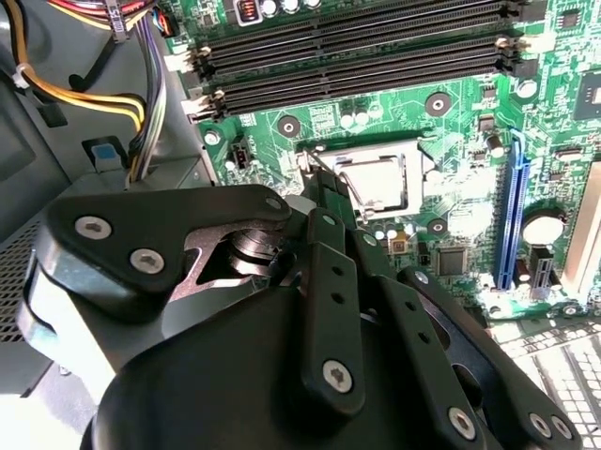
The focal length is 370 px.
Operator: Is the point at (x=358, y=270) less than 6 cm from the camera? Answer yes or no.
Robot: no
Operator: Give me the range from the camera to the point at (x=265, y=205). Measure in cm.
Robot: approximately 11.2 cm
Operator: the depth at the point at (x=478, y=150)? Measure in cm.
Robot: approximately 18.9 cm
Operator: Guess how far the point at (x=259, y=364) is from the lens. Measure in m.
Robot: approximately 0.068 m
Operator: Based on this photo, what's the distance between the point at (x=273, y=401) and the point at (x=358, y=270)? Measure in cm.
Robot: approximately 5.8 cm
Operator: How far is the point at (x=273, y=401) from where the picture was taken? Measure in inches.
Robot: approximately 2.5 in
